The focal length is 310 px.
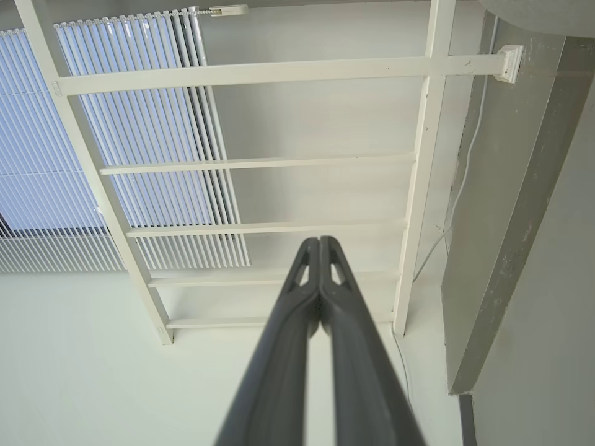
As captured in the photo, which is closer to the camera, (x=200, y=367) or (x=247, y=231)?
(x=247, y=231)

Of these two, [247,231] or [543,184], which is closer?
[543,184]

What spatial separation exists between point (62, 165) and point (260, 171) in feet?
2.193

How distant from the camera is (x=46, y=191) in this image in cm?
110.1

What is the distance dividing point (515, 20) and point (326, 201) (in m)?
0.759

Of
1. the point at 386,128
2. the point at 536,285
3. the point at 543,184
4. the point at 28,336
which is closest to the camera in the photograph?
the point at 543,184

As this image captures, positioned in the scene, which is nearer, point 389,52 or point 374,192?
point 389,52

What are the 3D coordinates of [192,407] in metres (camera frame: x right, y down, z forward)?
(-0.362, 0.638, 1.053)

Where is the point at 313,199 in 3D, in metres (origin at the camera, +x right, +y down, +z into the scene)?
(0.060, -0.081, 1.073)

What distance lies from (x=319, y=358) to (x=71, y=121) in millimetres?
987

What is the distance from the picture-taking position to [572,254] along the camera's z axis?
1.824 feet

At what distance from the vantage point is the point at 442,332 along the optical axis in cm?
103.8

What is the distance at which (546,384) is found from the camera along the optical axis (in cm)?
63.8

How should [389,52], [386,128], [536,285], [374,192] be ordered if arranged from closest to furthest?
[536,285] < [389,52] < [386,128] < [374,192]

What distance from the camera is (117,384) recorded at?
111.0cm

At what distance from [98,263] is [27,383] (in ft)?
1.646

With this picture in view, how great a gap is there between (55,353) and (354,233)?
1.235 meters

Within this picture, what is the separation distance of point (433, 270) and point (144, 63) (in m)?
1.087

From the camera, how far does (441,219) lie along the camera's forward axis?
3.374 feet

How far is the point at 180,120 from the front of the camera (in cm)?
83.8

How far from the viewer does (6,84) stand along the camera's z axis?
2.962 ft

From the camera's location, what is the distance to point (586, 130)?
1.669 feet

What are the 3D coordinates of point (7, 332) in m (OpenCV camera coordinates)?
(-1.166, 0.442, 1.217)
